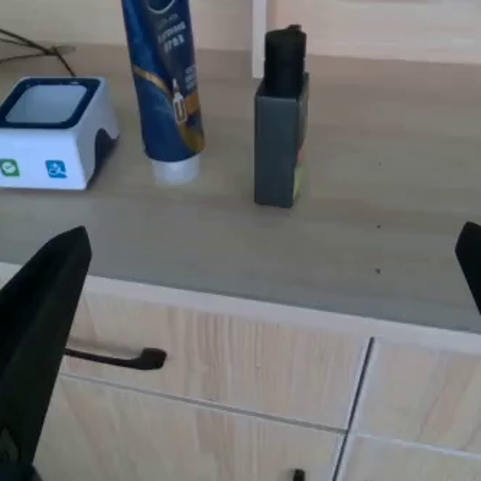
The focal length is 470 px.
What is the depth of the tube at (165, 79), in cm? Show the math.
Real size ≈ 5.3 cm
Edge pixels: (134, 83), (196, 76)
Size in the image = √((196 - 134)² + (83 - 76)²) = 62 px
Distance from the camera = focal length · real size / size in the image = 470 · 5.3 / 62 = 40.2 cm
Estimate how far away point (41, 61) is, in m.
0.707
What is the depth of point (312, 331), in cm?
32.6
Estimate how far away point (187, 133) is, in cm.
40.9
